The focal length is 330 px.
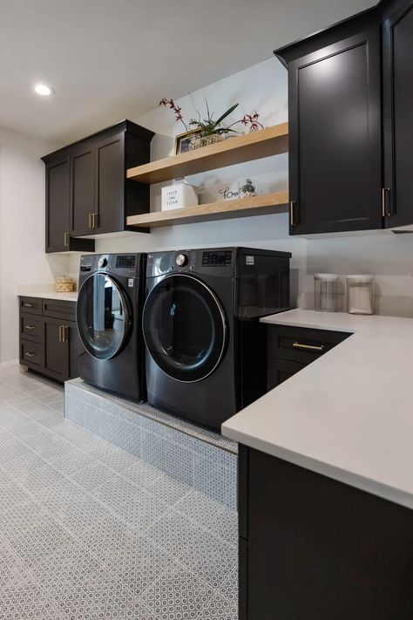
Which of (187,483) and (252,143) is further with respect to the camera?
(252,143)

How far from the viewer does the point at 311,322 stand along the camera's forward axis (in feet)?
5.50

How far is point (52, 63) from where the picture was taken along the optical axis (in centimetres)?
243

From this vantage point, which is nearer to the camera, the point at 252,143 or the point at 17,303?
the point at 252,143

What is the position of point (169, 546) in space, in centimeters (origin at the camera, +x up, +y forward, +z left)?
(-99, 138, 16)

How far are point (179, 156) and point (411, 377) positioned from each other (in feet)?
7.47

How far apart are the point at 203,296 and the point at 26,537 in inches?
53.4

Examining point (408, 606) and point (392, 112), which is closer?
point (408, 606)

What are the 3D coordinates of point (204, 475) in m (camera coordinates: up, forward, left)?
(-0.86, 1.72, 0.01)

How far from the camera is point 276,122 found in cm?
238

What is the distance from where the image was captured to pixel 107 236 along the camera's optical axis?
3467 millimetres

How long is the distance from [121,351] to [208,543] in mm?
1225

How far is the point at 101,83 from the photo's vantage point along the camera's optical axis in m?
2.66

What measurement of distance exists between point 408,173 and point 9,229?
3.72 metres

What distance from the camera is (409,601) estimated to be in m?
0.44

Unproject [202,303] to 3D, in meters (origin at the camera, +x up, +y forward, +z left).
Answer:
(0.03, 1.81, 0.02)

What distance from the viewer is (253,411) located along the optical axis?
24.8 inches

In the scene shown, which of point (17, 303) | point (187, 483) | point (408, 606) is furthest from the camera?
point (17, 303)

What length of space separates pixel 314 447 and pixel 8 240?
13.1ft

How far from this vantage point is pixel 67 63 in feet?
7.96

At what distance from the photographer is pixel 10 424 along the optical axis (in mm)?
2480

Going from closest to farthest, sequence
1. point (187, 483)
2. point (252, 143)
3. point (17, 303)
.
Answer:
1. point (187, 483)
2. point (252, 143)
3. point (17, 303)

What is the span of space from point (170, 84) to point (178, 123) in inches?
12.5
